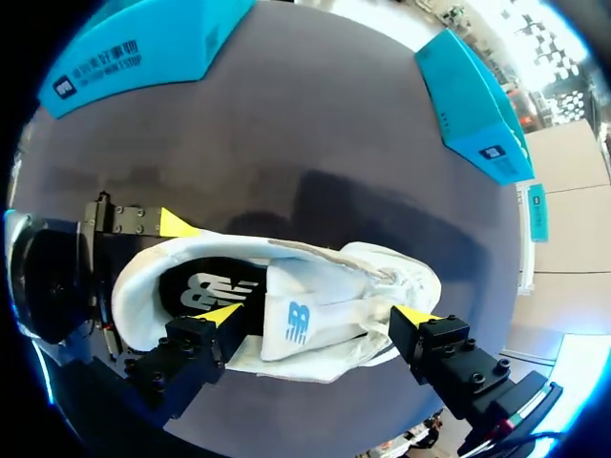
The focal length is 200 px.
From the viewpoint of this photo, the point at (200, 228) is 16.7 cm away.
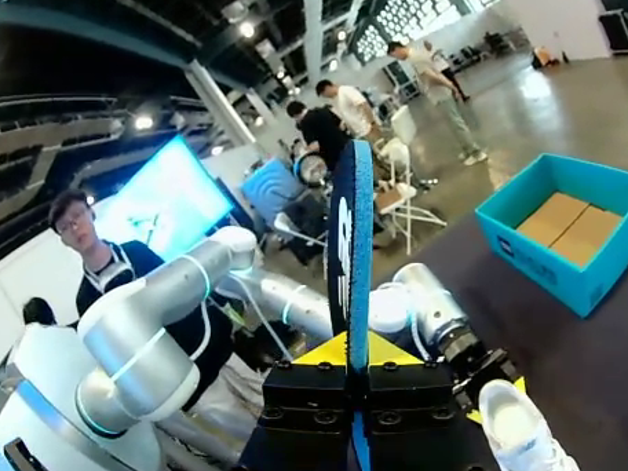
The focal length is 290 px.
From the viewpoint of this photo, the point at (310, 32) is 602.4 cm away.
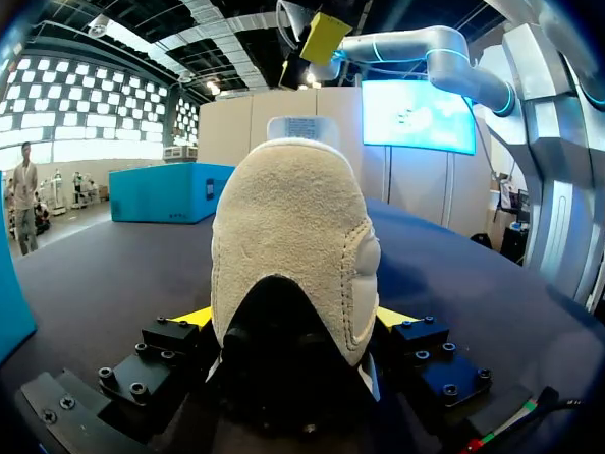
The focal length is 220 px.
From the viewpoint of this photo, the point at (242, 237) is 8.0 cm away.
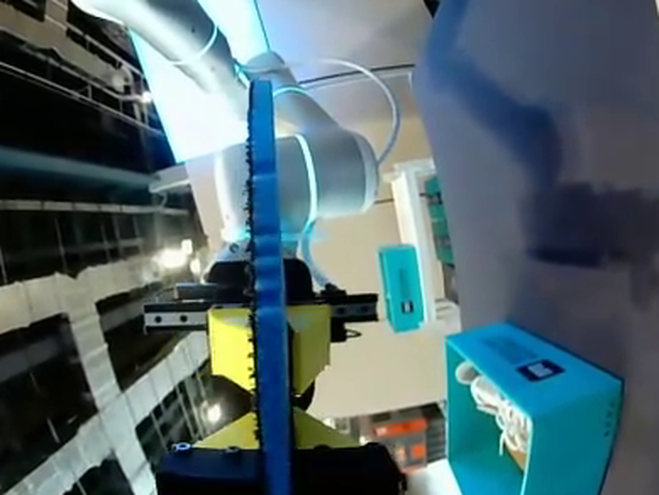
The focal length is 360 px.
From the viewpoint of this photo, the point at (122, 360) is 438.0 cm away.
